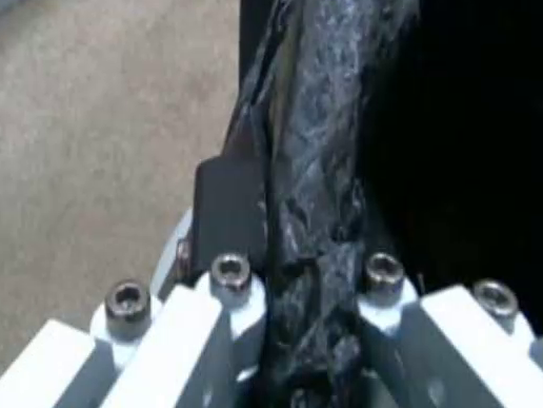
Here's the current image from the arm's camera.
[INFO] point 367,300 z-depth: 10.0 centimeters.
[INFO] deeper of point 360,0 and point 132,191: Point 132,191.
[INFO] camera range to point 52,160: 50.9 centimeters.
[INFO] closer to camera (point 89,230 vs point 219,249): Point 219,249.
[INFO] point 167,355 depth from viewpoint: 7.8 centimeters.
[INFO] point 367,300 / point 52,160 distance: 47.8 centimeters.
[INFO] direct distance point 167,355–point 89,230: 44.4 centimeters.
